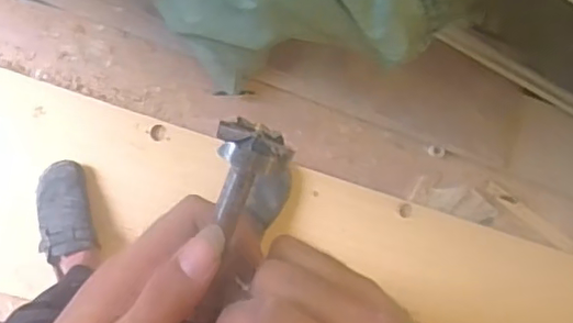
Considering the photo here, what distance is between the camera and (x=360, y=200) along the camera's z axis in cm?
155.4

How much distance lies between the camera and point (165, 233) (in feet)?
0.994

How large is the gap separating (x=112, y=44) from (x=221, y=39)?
0.272m

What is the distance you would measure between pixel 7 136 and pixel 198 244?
114.8 centimetres

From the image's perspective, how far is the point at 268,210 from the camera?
1433 mm

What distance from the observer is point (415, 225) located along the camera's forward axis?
5.311 ft

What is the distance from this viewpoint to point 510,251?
5.365 feet

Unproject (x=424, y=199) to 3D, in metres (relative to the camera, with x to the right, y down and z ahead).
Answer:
(0.328, 0.089, 1.610)

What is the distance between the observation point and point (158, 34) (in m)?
1.374

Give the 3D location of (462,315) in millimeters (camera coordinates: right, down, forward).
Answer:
(439, 386, 1716)

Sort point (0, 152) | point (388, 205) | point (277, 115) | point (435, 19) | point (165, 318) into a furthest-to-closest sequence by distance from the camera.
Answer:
1. point (388, 205)
2. point (277, 115)
3. point (0, 152)
4. point (435, 19)
5. point (165, 318)

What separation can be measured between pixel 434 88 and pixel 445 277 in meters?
0.480

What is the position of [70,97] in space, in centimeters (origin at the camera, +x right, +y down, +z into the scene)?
(-45.0, -13.3, 130.2)

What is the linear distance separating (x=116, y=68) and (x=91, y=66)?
56mm

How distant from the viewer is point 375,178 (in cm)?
158.7

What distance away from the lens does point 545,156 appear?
5.364 ft

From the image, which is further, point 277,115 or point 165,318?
point 277,115

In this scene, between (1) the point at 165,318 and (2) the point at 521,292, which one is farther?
(2) the point at 521,292

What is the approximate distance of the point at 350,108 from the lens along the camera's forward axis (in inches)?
59.54

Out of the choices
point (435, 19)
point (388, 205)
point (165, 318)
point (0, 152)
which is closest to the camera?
point (165, 318)

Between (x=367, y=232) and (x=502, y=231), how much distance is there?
36.9 centimetres

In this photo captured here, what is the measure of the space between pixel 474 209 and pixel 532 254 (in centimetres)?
16.6

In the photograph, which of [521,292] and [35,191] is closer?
[35,191]
